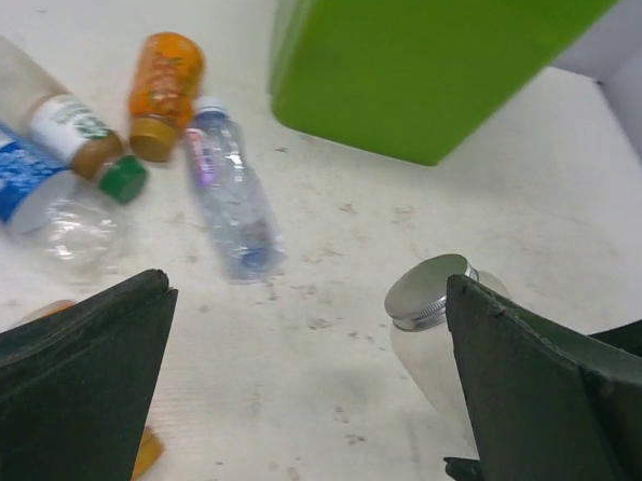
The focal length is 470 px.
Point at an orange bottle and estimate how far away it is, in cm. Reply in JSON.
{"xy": [171, 65], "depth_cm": 41.7}
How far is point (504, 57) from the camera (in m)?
0.427
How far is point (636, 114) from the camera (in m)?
0.850
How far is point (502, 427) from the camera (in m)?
0.101
